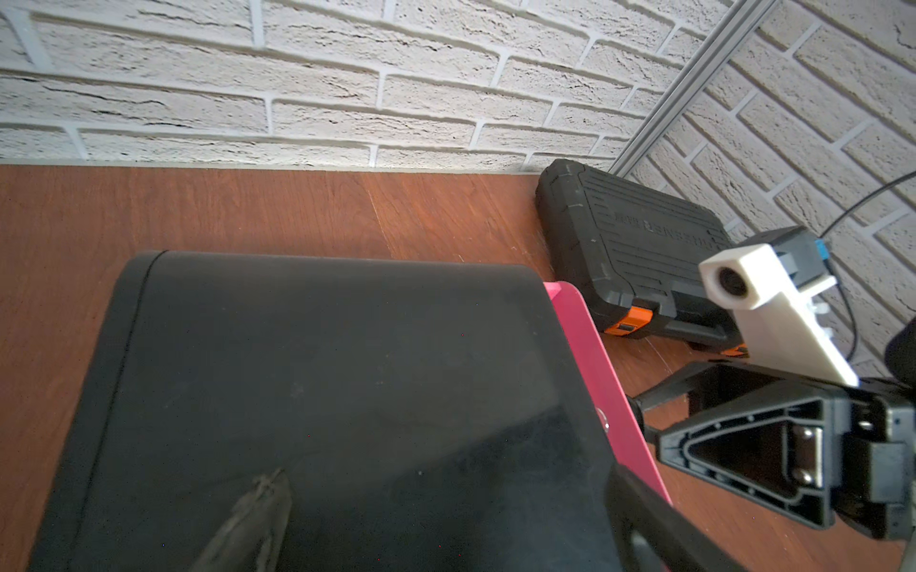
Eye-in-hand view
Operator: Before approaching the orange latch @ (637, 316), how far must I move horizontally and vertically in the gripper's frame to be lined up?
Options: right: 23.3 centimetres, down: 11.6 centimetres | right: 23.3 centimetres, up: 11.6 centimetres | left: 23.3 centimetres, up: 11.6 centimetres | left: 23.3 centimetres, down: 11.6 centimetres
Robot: right: 23.3 centimetres, down: 11.6 centimetres
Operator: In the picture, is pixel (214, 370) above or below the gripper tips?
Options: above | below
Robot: above
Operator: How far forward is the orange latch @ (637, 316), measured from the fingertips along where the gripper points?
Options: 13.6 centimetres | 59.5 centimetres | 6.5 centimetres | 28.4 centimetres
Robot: 28.4 centimetres
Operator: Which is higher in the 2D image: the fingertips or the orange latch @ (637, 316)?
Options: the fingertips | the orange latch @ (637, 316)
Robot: the orange latch @ (637, 316)
